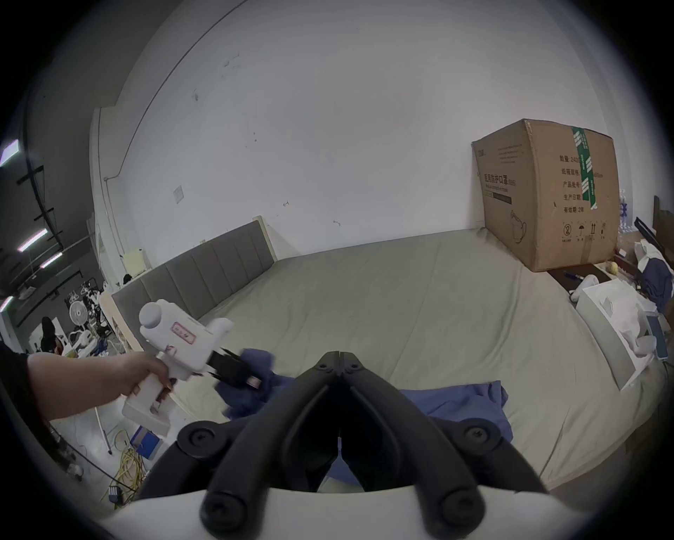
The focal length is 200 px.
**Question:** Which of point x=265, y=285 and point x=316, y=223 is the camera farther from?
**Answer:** point x=316, y=223

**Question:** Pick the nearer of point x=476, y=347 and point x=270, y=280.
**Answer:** point x=476, y=347

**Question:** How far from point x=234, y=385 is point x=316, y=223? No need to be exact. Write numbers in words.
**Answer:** forty-seven inches

